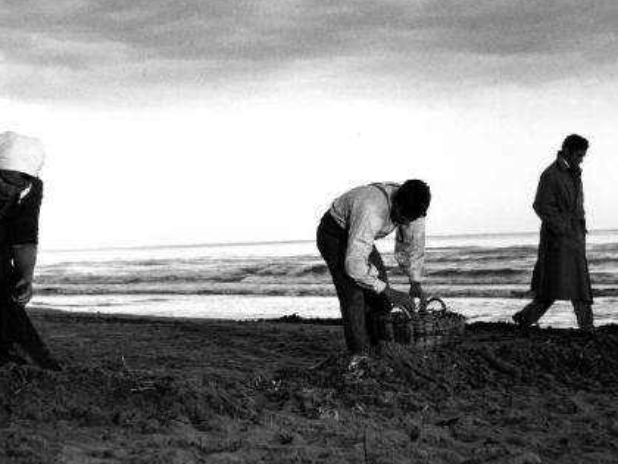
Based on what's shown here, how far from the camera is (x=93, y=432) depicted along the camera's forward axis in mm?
4113

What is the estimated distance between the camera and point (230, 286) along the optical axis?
2216 centimetres

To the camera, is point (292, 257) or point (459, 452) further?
point (292, 257)

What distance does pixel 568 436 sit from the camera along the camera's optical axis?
410cm

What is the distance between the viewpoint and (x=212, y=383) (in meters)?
5.04

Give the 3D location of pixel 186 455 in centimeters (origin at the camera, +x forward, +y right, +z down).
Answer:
(365, -51, 93)

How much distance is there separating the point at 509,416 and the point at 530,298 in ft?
37.4

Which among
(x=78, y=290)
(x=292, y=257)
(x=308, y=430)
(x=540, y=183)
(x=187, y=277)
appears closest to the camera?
(x=308, y=430)

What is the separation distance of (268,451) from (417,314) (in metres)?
2.27

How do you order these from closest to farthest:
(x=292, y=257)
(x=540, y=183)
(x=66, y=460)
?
(x=66, y=460) < (x=540, y=183) < (x=292, y=257)

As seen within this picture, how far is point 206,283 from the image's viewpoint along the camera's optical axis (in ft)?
77.0

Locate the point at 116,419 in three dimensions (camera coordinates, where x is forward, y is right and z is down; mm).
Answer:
(4324, -944, 918)

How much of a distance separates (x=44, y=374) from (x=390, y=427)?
75.5 inches

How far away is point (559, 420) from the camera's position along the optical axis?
448 centimetres

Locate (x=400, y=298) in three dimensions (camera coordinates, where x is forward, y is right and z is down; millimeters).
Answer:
(5500, 576, 415)

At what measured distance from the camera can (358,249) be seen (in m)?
5.35

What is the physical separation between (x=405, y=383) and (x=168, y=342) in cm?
389

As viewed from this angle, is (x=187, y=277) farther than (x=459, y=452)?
Yes

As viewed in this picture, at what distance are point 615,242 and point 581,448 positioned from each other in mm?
40670

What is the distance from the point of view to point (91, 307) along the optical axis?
1631cm

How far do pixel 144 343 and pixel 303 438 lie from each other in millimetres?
4680

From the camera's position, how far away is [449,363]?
5.73 m

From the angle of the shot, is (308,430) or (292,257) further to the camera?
(292,257)
